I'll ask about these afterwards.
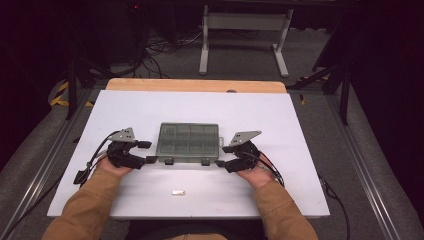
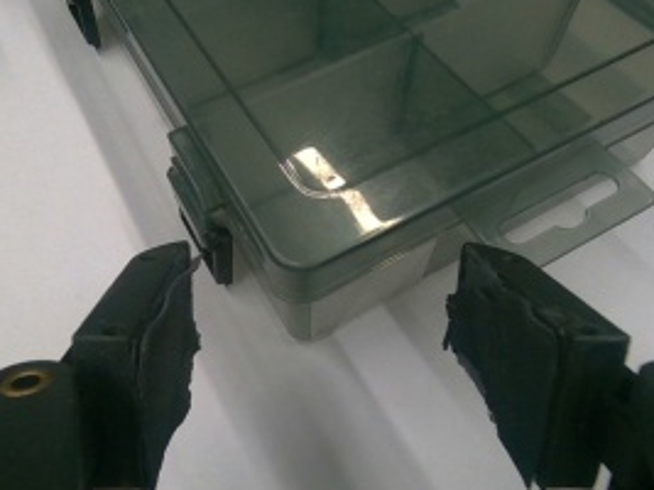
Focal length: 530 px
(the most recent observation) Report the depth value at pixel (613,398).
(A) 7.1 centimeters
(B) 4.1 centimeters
A
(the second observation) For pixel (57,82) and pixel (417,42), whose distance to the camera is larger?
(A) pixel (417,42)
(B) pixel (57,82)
B
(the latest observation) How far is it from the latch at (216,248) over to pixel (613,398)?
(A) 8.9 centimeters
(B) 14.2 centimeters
A
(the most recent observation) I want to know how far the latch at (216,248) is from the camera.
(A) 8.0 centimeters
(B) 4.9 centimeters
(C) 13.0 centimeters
C
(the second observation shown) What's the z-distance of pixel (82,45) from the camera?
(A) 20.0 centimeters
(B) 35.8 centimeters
A
